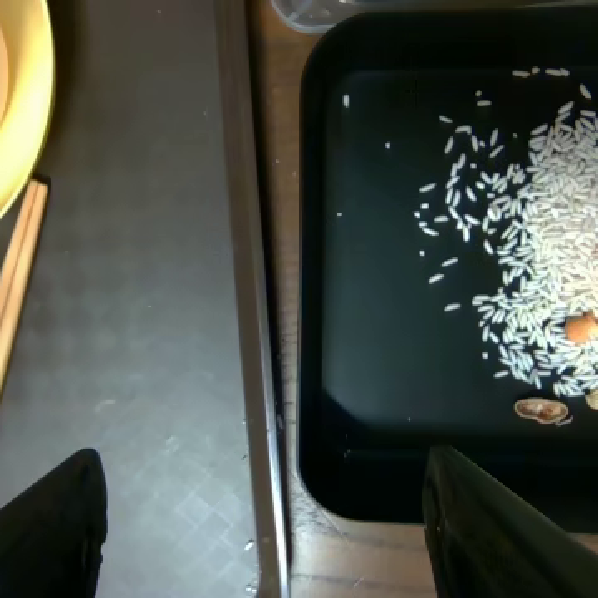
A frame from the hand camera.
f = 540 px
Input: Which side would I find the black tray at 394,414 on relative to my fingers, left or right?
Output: Right!
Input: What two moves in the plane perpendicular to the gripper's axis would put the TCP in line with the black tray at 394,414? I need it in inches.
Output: The gripper should go 2.5 inches right and 3.1 inches down.
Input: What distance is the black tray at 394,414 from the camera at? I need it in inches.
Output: 9.5 inches from the camera.
